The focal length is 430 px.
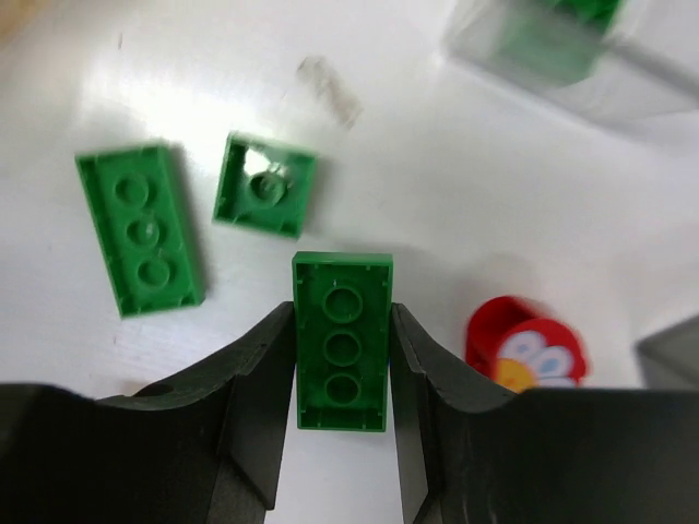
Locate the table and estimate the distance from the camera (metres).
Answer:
[437, 218], 0.181 metres

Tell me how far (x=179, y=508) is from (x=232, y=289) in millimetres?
125

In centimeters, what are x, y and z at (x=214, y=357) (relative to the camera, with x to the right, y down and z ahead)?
(-3.2, 2.2, 9.4)

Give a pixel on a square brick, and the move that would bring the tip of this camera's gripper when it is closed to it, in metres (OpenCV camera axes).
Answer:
(265, 186), offset (-0.028, -0.045, 0.005)

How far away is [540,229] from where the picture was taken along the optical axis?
0.608ft

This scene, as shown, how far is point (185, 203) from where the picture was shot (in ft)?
0.56

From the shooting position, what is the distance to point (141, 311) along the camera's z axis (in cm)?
16.7

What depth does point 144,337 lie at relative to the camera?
7.13 inches

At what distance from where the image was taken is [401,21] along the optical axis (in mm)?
163

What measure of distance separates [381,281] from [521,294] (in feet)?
0.28

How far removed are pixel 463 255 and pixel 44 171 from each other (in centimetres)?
17.2

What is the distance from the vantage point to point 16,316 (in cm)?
17.5

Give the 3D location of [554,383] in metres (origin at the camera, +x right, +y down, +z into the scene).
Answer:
(0.076, 0.049, 0.166)

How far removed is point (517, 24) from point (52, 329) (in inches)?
8.89

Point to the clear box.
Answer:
(552, 44)

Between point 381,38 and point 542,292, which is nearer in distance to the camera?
point 381,38

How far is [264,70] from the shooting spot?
0.16 meters

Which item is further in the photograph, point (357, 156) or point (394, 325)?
point (357, 156)

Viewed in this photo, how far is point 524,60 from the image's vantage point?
0.17m
